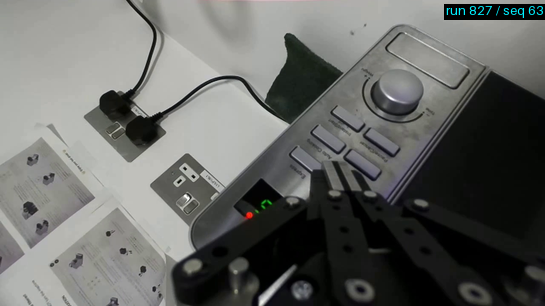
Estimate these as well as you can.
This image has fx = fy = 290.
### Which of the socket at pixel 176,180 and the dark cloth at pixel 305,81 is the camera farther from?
socket

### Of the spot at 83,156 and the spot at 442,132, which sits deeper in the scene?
spot at 83,156

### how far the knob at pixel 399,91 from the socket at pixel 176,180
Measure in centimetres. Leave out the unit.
41

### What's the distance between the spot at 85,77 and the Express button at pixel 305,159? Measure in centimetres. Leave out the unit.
61

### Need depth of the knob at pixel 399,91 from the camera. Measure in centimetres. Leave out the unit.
20

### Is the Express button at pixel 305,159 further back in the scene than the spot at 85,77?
no

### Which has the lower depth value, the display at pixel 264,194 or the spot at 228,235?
spot at 228,235

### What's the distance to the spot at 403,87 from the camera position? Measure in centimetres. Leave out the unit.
20

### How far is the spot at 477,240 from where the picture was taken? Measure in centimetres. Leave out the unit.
10

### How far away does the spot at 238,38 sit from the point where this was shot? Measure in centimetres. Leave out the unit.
46

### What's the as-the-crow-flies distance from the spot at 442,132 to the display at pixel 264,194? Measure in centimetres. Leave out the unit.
13

